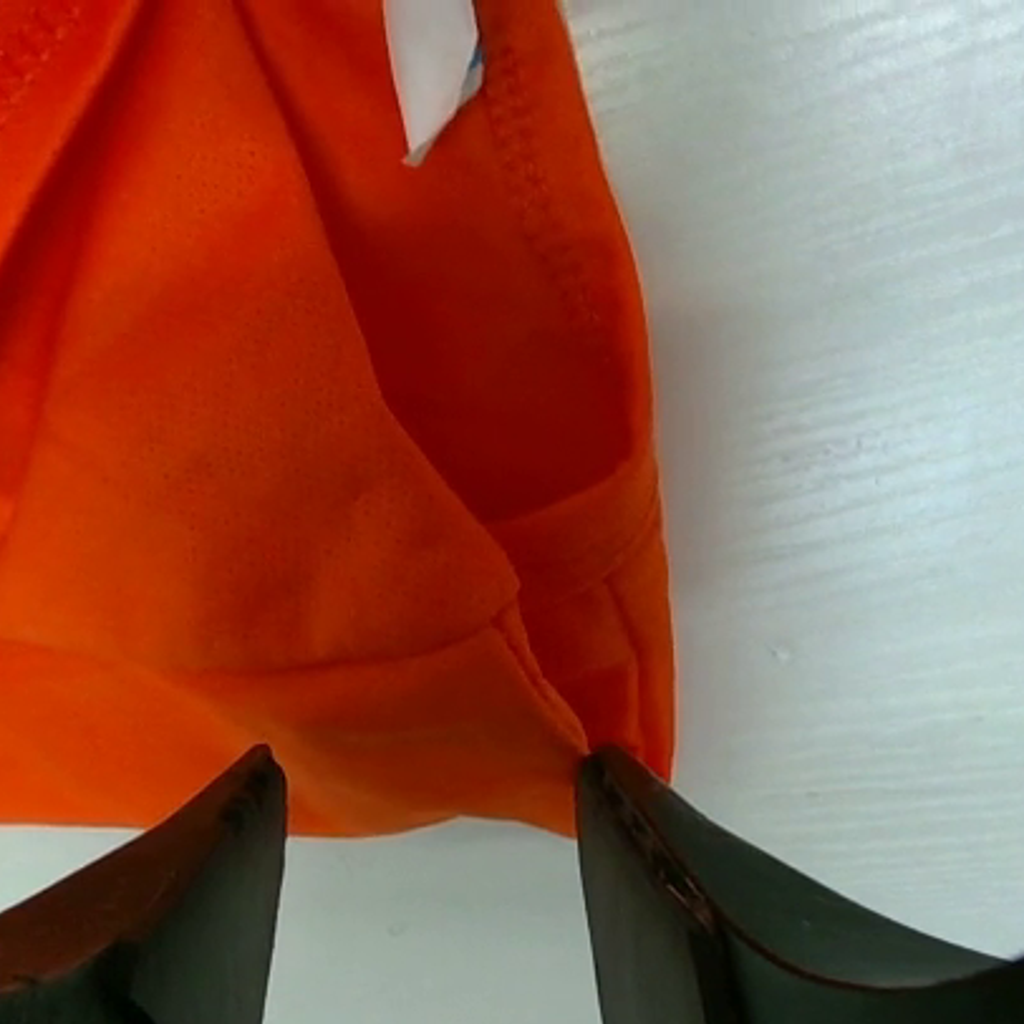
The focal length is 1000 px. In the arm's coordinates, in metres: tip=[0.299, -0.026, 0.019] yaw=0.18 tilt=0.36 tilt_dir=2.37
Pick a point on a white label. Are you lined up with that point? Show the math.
White label: at (430, 79)
Going straight down, the gripper lands at: (438, 728)
Gap right in the image ≈ -0.002 m
Gap up in the image ≈ 0.090 m
Image right, in the arm's axes = (cos(yaw), sin(yaw)) = (cos(0.18), sin(0.18)) = (0.984, 0.179)
Image up, in the arm's axes = (-sin(yaw), cos(yaw)) = (-0.179, 0.984)
Move = gap right × image right + gap up × image up = -0.002 × (0.984, 0.179) + 0.090 × (-0.179, 0.984) = (-0.018, 0.088) m
Goal = tip + move = (0.299, -0.026) + (-0.018, 0.088) = (0.281, 0.062) m
Length of the move = √((-0.018)² + 0.088²) = 0.090 m
Lined up (within 0.02 m)? 0.090 ≥ 0.02, so no
